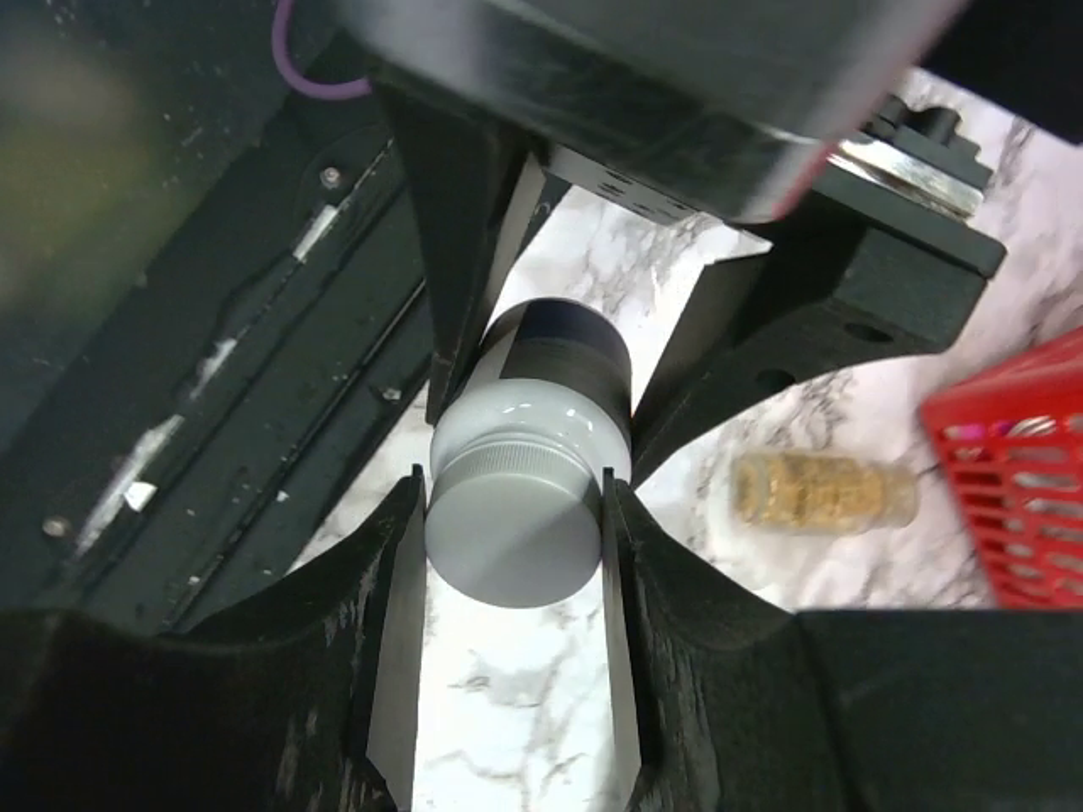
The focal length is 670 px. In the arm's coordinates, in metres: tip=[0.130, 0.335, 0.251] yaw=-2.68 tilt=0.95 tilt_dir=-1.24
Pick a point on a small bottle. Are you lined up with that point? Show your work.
Small bottle: pixel (528, 438)
Spot straight below the gripper: (518, 497)
Offset right in the image ≈ 0.002 m
Offset up in the image ≈ 0.013 m
Image right, in the arm's axes = (cos(yaw), sin(yaw)) = (cos(-2.68), sin(-2.68)) = (-0.895, -0.445)
Image up, in the arm's axes = (-sin(yaw), cos(yaw)) = (0.445, -0.895)
Move = offset right · image right + offset up · image up = 0.002 · (-0.895, -0.445) + 0.013 · (0.445, -0.895) = (0.004, -0.013) m
New position = tip + move = (0.130, 0.335) + (0.004, -0.013) = (0.134, 0.322) m
Distance to move = √(0.004² + (-0.013)²) = 0.014 m
Lined up (within 0.02 m)? 0.014 < 0.02, so yes
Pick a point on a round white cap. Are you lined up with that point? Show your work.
Round white cap: pixel (513, 528)
Spot straight below the gripper: (518, 497)
Offset right in the image ≈ -0.003 m
Offset up in the image ≈ -0.005 m
Image right, in the arm's axes = (cos(yaw), sin(yaw)) = (cos(-2.68), sin(-2.68)) = (-0.895, -0.445)
Image up, in the arm's axes = (-sin(yaw), cos(yaw)) = (0.445, -0.895)
Move = offset right · image right + offset up · image up = -0.003 · (-0.895, -0.445) + (-0.005) · (0.445, -0.895) = (0.000, 0.006) m
New position = tip + move = (0.130, 0.335) + (0.000, 0.006) = (0.130, 0.341) m
Distance to move = √(0.000² + 0.006²) = 0.006 m
Lined up (within 0.02 m)? 0.006 < 0.02, so yes
